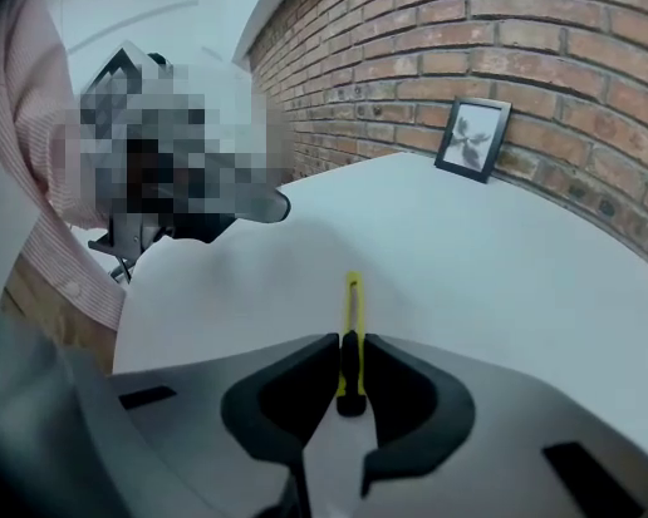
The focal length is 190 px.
Find the depth of point <327, 330>.
[A] 25.8 centimeters
[B] 13.4 centimeters
[B] 13.4 centimeters

Would point <379, 182> be farther from the viewpoint than point <399, 201>?
[A] No
[B] Yes
[B] Yes

Compute the depth of point <505, 154> in camera coordinates.
[A] 21.3 centimeters
[B] 6.8 centimeters
[C] 12.1 centimeters
[D] 37.6 centimeters
[A] 21.3 centimeters

Tell me the distance between point <327, 330> and point <416, 132>.
[A] 29.9 centimeters
[B] 75.2 centimeters
[C] 47.5 centimeters
[C] 47.5 centimeters

Say whether point <457, 232> is located less than 10 centimeters from the camera that shot this.
[A] Yes
[B] No
[B] No

the camera and point <416, 132> less than 60 centimeters apart?
[A] No
[B] Yes
[B] Yes

